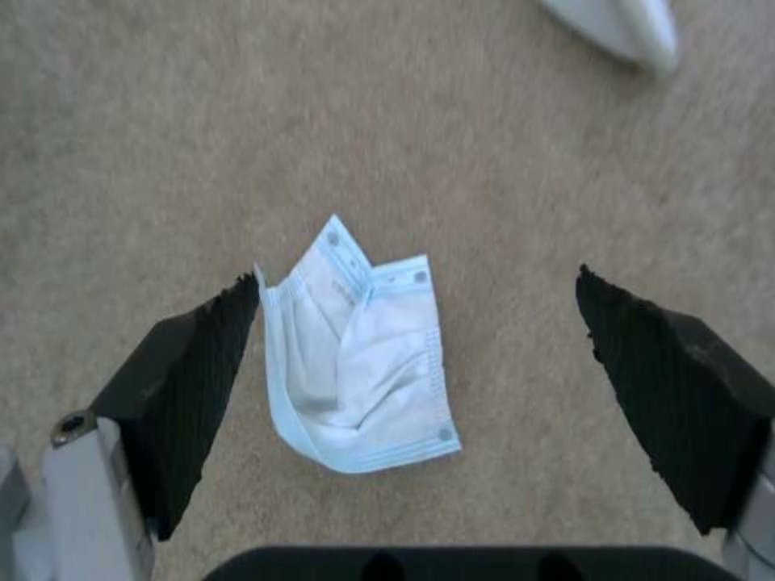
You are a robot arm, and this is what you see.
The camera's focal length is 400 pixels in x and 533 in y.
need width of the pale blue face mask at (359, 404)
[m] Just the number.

0.10

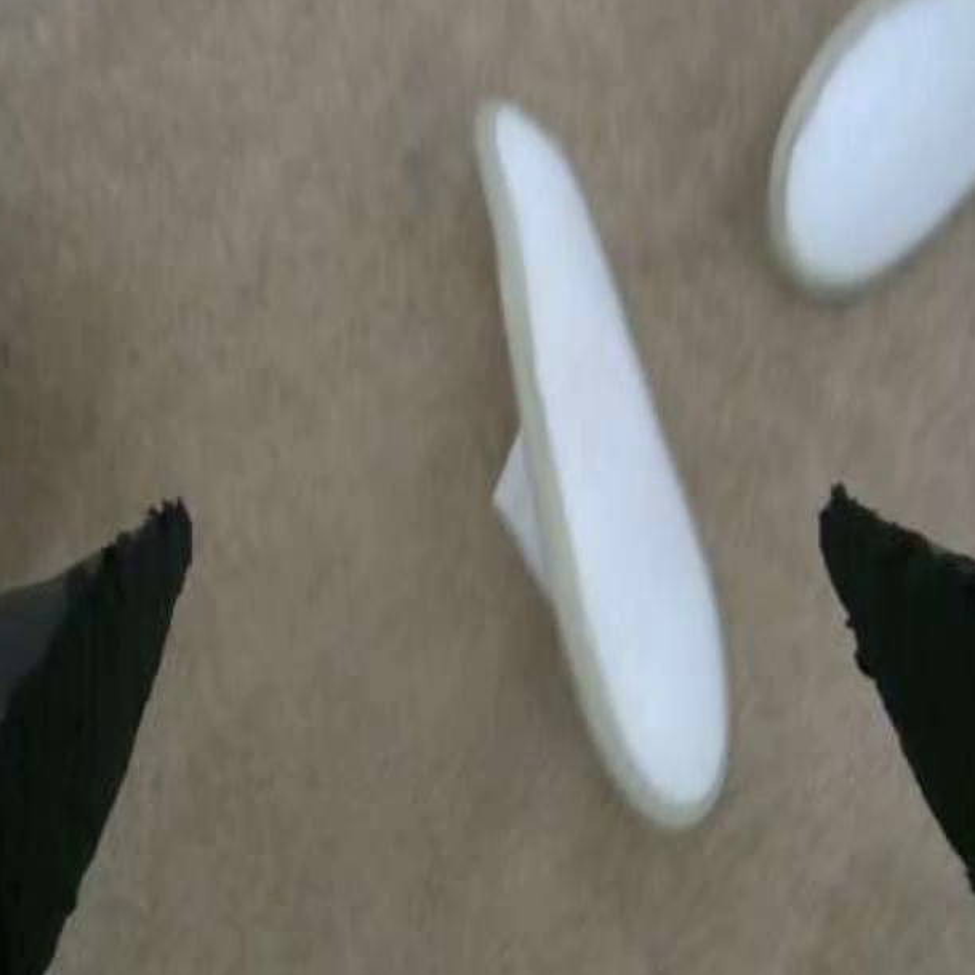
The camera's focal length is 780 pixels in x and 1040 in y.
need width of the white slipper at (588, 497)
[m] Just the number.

0.08

